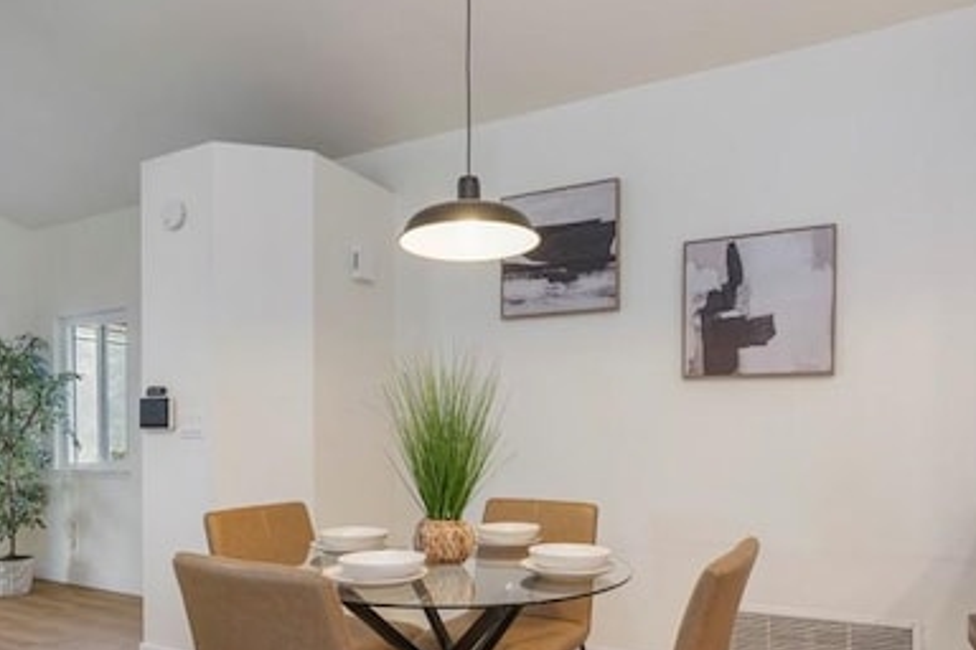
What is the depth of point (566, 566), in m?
1.90
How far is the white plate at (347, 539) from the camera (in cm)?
224.2
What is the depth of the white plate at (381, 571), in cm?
181.5
